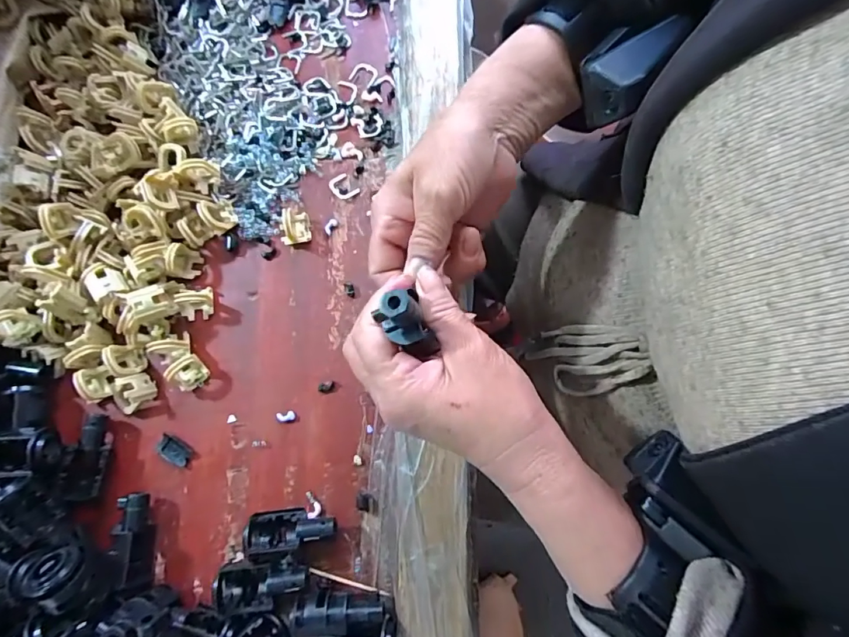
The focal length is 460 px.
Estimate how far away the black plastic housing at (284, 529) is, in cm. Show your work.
Endpoints: (243, 536), (336, 524)
Real span ~ 5.8 cm
Apparent span = sqrt((336 - 243)**2 + (536 - 524)**2) = 94 px
Depth = focal length * real span / apparent span = 460 * 5.8 / 94 = 28.4 cm
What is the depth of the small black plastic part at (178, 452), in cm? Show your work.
Endpoints: (158, 442), (191, 461)
Real span ~ 2.5 cm
Apparent span = sqrt((191 - 158)**2 + (461 - 442)**2) = 38 px
Depth = focal length * real span / apparent span = 460 * 2.5 / 38 = 30.3 cm
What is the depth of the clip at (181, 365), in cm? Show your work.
Endpoints: (164, 338), (193, 390)
Real span ~ 4.0 cm
Apparent span = sqrt((193 - 164)**2 + (390 - 338)**2) = 60 px
Depth = focal length * real span / apparent span = 460 * 4.0 / 60 = 30.7 cm
